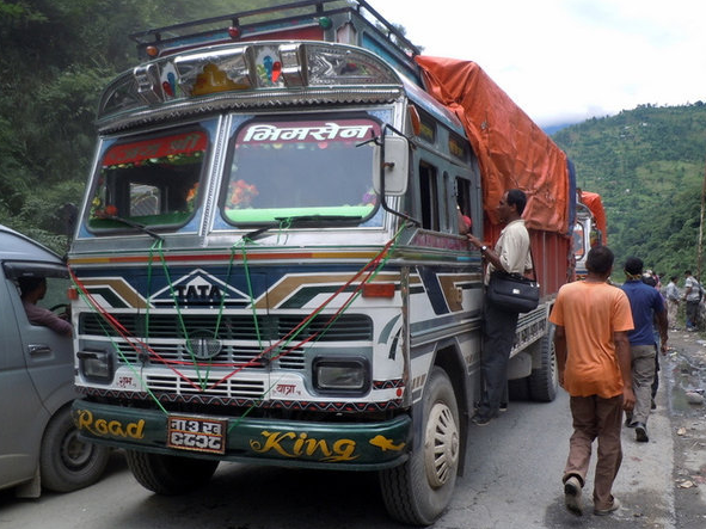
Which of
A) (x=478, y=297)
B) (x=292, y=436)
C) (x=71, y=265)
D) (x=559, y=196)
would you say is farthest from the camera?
(x=559, y=196)

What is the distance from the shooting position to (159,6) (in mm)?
18523

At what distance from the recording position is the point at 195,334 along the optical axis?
12.9 feet

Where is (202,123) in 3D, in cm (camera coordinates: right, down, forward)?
(-98, -92, 430)

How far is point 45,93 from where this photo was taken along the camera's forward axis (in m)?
14.5

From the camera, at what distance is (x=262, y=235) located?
382 centimetres

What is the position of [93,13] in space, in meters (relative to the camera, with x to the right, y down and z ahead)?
(-6.37, -6.16, 16.28)

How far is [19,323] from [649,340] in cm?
570

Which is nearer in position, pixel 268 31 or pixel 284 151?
pixel 284 151

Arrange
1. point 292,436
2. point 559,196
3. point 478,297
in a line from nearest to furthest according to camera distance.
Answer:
point 292,436
point 478,297
point 559,196

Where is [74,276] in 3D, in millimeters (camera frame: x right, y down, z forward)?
(-1832, 79, 4311)

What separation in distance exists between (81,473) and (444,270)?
3.34m

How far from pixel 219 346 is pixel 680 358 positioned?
1134cm

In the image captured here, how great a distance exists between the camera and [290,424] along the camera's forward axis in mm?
3606

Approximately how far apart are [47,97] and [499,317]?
41.1 feet

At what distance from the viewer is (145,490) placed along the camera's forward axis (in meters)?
5.15

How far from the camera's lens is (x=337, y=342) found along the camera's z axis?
144 inches

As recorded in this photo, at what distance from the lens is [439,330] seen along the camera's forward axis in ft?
14.4

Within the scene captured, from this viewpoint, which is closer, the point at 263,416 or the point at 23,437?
the point at 263,416

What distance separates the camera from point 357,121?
13.4 feet

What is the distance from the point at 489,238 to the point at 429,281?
6.26 ft

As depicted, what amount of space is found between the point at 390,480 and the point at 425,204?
1834 millimetres
